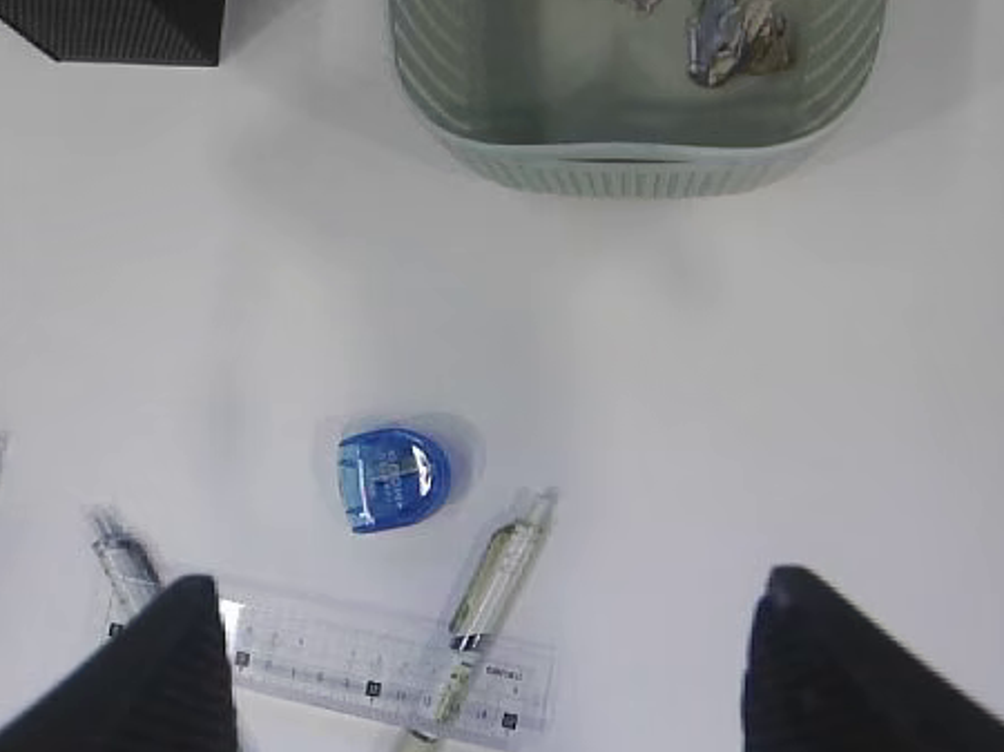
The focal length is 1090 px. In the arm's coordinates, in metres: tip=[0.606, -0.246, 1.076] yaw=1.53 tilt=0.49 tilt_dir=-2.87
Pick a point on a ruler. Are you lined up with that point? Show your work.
Ruler: at (333, 661)
Where the gripper would land: (590, 468)
Offset right in the image ≈ -0.095 m
Offset up in the image ≈ -0.071 m
Image right, in the arm's axes = (cos(yaw), sin(yaw)) = (cos(1.53), sin(1.53)) = (0.041, 0.999)
Image up, in the arm's axes = (-sin(yaw), cos(yaw)) = (-0.999, 0.041)
Move = offset right × image right + offset up × image up = -0.095 × (0.041, 0.999) + (-0.071) × (-0.999, 0.041) = (0.067, -0.098) m
Goal = tip + move = (0.606, -0.246) + (0.067, -0.098) = (0.673, -0.344) m
Distance to move = √(0.067² + (-0.098)²) = 0.119 m
Lined up (within 0.02 m)? 0.119 ≥ 0.02, so no
